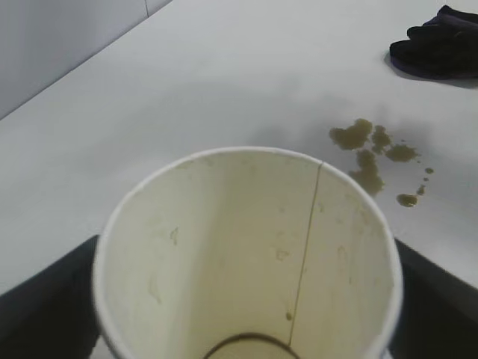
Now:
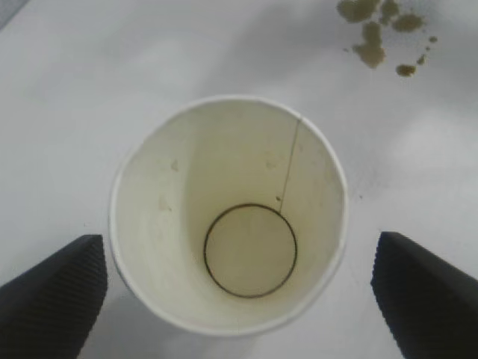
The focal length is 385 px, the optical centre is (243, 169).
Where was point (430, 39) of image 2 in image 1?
[426, 170]
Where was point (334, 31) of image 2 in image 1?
[329, 157]
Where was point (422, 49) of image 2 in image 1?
[420, 180]
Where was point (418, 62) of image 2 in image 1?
[418, 192]
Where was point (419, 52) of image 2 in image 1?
[417, 182]
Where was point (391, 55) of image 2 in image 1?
[390, 184]
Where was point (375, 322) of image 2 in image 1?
out of view
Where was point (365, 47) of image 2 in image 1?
[362, 174]
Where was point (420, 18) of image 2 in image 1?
[412, 149]
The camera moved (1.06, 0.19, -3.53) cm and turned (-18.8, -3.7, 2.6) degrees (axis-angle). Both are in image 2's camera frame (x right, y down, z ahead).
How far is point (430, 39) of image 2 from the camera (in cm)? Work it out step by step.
Same point in image 1: (426, 170)
Lens distortion: small
Without the rotation = (426, 170) rotated by (18.8, 3.7, -2.6) degrees = (467, 27)
Disparity in x = 467 − 430 = 37 px
Pixels from centre = 467 − 243 = 224 px
Depth = (focal length × move right − pixels from centre × move ahead) / disparity = (385 × 1.06 − 224 × (-3.53)) / 37 = (408.1 − (-790.72)) / 37 = 1198.82 / 37 = 32.4 cm
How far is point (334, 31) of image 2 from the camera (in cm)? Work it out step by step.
Same point in image 1: (329, 157)
Lens distortion: small
Without the rotation = (329, 157) rotated by (18.8, 3.7, -2.6) degrees = (359, 18)
Disparity in x = 359 − 334 = 25 px
Pixels from centre = 359 − 243 = 116 px
Depth = (focal length × move right − pixels from centre × move ahead) / disparity = (385 × 1.06 − 116 × (-3.53)) / 25 = (408.1 − (-409.48)) / 25 = 817.58 / 25 = 32.7 cm
